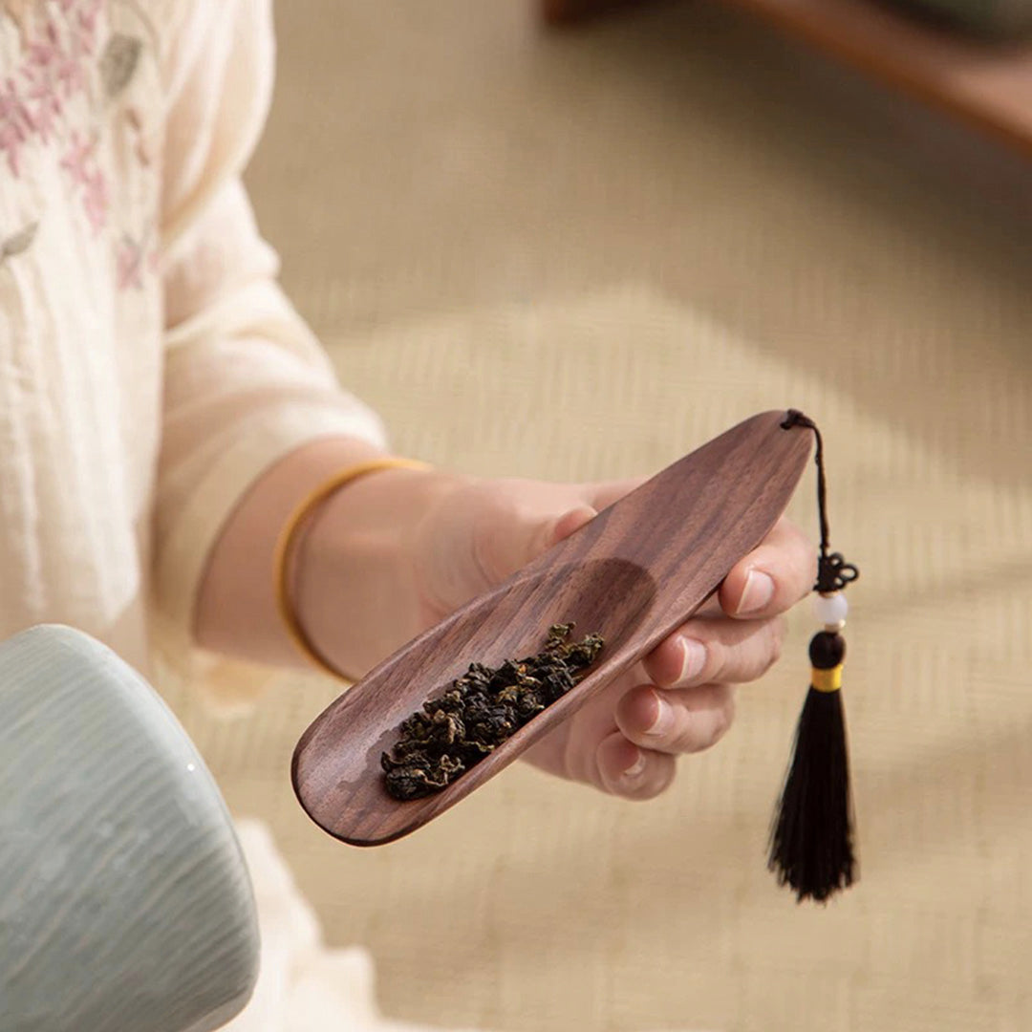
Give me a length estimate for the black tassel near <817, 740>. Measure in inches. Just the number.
4.8
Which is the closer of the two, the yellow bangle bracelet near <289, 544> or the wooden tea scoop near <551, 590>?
wooden tea scoop
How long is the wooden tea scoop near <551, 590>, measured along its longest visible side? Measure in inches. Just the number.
5.6
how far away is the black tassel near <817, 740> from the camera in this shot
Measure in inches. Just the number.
24.8
